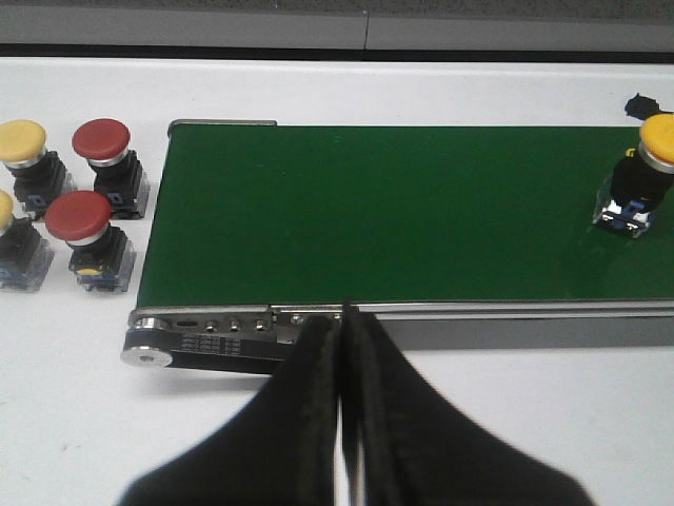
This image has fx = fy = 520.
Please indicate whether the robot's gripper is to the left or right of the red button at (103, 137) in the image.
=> Right.
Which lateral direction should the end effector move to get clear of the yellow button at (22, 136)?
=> Right.
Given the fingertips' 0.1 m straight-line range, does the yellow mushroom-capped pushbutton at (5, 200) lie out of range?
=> Yes.
